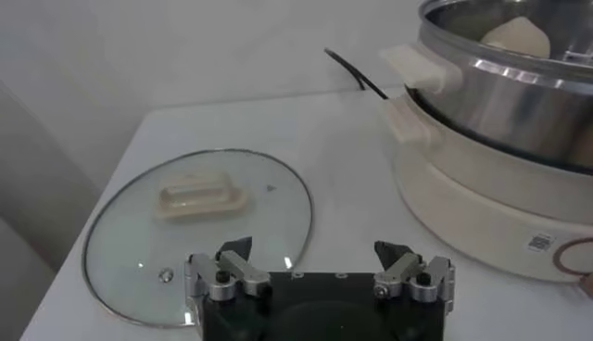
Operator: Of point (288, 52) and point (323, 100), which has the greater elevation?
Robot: point (288, 52)
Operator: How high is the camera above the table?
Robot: 30.9 centimeters
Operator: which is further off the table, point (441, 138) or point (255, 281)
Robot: point (255, 281)
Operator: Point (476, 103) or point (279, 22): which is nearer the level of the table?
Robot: point (279, 22)
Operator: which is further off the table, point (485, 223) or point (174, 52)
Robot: point (174, 52)
